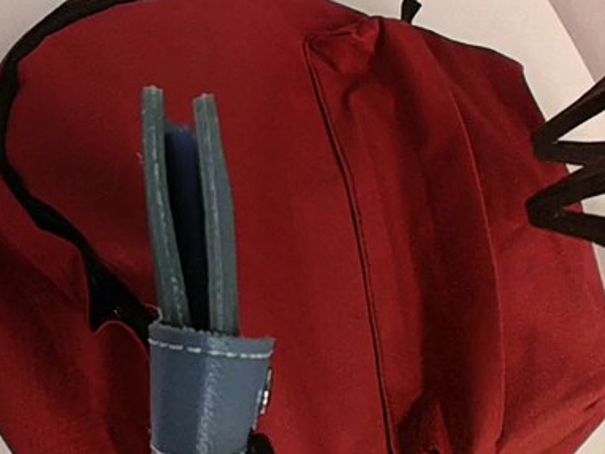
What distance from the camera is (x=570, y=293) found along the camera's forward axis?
0.288 meters

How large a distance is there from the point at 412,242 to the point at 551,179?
0.119m

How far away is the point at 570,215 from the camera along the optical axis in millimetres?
238

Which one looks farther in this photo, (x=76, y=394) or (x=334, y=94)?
(x=334, y=94)

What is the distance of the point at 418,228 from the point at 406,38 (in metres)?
0.093

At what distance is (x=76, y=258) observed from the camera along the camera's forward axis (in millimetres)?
197

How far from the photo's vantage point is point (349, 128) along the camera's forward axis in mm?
267

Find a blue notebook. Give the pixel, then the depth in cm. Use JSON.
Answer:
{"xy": [203, 391], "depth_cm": 7.5}

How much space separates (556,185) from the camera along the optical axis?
0.234 metres

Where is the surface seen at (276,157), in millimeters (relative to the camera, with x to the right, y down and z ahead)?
(-12, -32, 245)

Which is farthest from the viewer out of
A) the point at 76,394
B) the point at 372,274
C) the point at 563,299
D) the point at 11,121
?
the point at 563,299

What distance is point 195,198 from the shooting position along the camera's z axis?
8.3 centimetres

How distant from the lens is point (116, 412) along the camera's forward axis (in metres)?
0.215

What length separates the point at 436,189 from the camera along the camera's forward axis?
0.866 ft

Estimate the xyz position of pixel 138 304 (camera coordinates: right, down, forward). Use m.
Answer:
(-0.064, 0.031, 0.203)

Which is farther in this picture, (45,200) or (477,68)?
(477,68)

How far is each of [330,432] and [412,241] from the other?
0.323ft

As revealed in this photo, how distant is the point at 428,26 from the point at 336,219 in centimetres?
31.1
